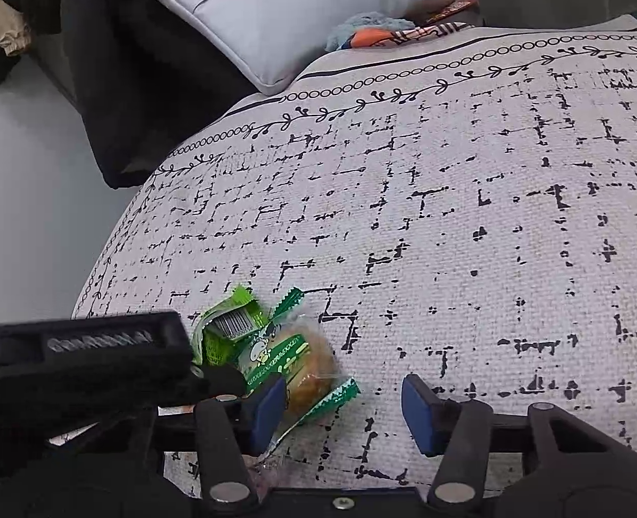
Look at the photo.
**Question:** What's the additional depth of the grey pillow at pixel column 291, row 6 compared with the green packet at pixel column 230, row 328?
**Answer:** Just about 173mm.

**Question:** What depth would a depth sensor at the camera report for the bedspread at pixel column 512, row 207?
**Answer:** Looks like 175mm.

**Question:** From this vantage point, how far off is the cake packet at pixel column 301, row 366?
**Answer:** The depth is 173mm.

